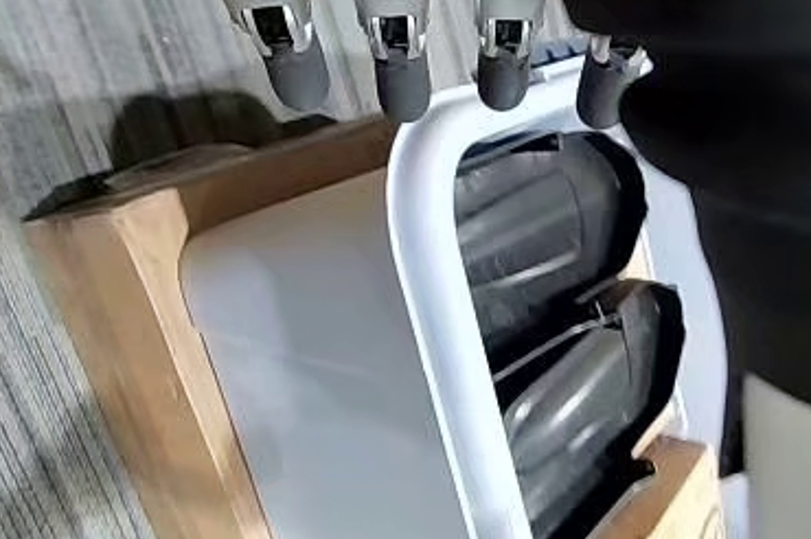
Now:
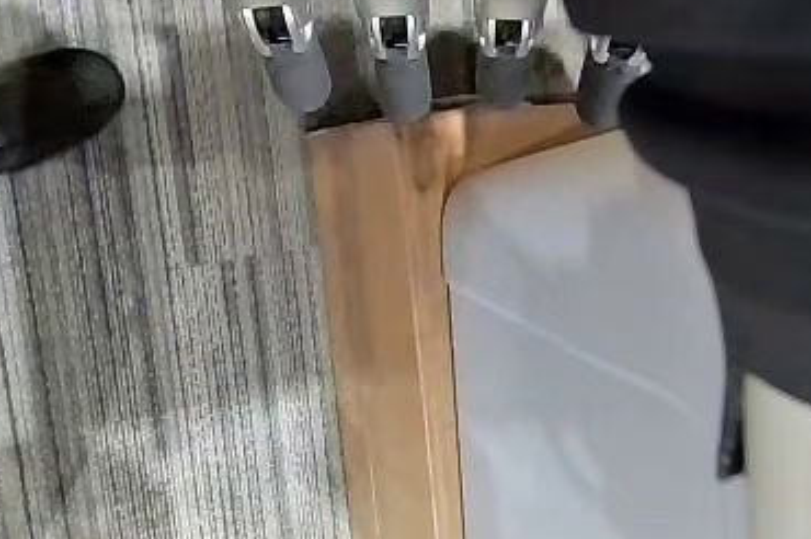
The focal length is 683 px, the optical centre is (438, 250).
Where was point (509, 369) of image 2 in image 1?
[260, 396]
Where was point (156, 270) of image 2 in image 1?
out of view
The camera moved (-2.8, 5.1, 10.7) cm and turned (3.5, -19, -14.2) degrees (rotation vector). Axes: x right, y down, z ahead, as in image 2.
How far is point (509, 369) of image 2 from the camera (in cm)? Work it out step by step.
Same point in image 1: (260, 396)
Lens distortion: small
Corrected for the turn = (260, 396) rotated by (-3.5, 19, 14.2) degrees = (453, 414)
Parallax in x = 453 - 509 = -56 px
Pixels from centre = 453 - 438 = 15 px
Depth = (focal length * move right - pixels from centre * move ahead) / parallax = (683 * (-2.8) - 15 * 10.7) / (-56) = (-1912.4 - 160.5) / (-56) = -2072.9 / (-56) = 37.0 cm
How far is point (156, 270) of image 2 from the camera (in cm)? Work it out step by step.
Same point in image 1: out of view, so can't triangulate
Depth ≈ 54.0 cm
